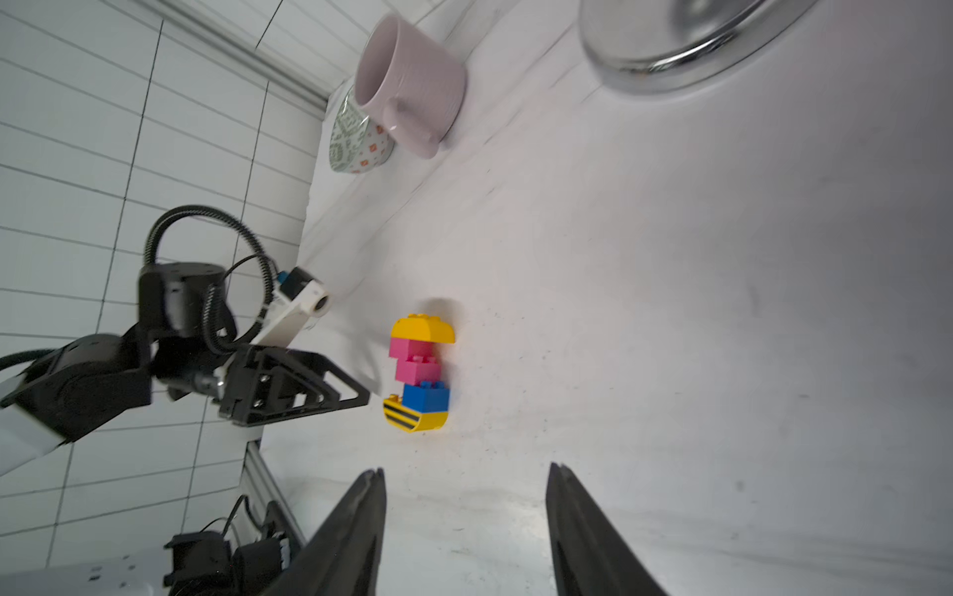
Query: vertical offset, wrist-cam image, gripper line to the patterned bowl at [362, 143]
Result: Roughly 6.3 centimetres up.
Query: Could you tell me how far to the left or right the blue brick is from the fingers?
Result: Roughly 3.2 centimetres to the left for the blue brick.
Query: The patterned bowl is on the left or the right of the end effector?
Result: Easy: left.
Query: Quick one: depth of the lego at [422, 328]?
Result: Approximately 30.9 centimetres.
Query: In which direction and by how much should the end effector translate sideways to align with the lego at [422, 328]?
Result: I'd say 4.0 centimetres to the left.
Query: Would the hand remain short of the blue brick following a 6.8 centimetres forward move along its axis?
Result: yep
Query: Report the depth value at the patterned bowl.
Result: It's roughly 40.5 centimetres from the lens.
